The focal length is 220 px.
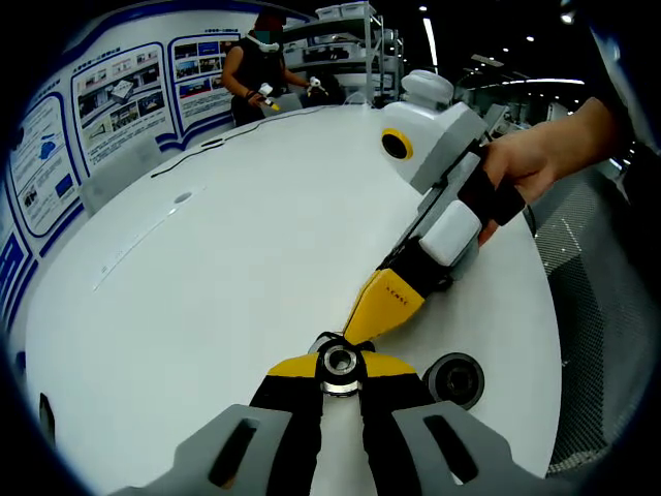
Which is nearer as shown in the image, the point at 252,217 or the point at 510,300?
the point at 510,300

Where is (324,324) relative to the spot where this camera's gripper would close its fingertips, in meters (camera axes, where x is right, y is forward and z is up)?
(-0.012, 0.044, 0.005)

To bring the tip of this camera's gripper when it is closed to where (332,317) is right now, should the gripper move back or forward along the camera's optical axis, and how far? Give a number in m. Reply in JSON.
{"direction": "forward", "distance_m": 0.048}

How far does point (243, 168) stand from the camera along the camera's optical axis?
0.420 metres

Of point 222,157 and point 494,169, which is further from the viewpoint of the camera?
point 222,157

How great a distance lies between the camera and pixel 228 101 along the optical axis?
1822mm

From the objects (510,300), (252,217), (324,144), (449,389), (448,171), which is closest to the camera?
(449,389)

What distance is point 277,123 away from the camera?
34.36 inches

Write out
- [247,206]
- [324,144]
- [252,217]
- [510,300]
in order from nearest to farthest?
1. [510,300]
2. [252,217]
3. [247,206]
4. [324,144]

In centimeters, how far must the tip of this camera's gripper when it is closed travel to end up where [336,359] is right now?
1.9

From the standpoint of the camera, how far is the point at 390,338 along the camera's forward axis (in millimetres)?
148

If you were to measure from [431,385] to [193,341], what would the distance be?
18.1 cm

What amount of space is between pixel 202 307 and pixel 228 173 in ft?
1.145

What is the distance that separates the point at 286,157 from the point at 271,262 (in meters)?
0.328

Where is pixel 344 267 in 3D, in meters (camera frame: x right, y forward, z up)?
(0.008, 0.202, -0.012)

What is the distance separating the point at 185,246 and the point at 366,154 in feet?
1.259

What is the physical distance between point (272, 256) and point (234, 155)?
457 mm

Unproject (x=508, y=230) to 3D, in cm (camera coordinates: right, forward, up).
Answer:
(24.1, 23.3, 3.2)

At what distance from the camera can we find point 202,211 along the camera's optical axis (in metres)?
0.299

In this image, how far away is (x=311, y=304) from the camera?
0.174 metres

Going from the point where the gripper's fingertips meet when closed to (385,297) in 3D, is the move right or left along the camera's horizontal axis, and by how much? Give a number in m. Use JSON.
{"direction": "right", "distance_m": 0.023}

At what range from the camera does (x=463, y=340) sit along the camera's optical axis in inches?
5.49

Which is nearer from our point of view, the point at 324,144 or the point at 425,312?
the point at 425,312

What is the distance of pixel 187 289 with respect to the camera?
0.611 feet

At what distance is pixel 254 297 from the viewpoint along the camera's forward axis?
180 mm

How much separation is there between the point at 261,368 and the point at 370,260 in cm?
13.4

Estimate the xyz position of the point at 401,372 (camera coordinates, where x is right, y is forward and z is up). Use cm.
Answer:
(2.8, 7.9, -5.0)
